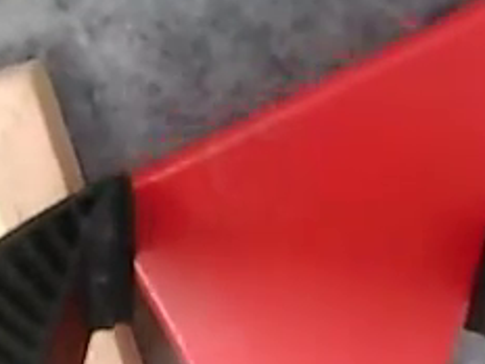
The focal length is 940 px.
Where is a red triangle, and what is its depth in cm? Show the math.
Location: (310, 241)
Opposite edges: (174, 157), (473, 270)
Apparent size = √((473 − 174)² + (270 − 157)²) = 320 px
Physical size ≈ 4.1 cm
Distance from the camera = focal length × physical size / apparent size = 940 × 4.1 / 320 = 12.0 cm
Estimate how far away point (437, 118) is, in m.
0.116
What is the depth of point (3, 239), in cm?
10.7
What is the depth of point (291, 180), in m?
0.118
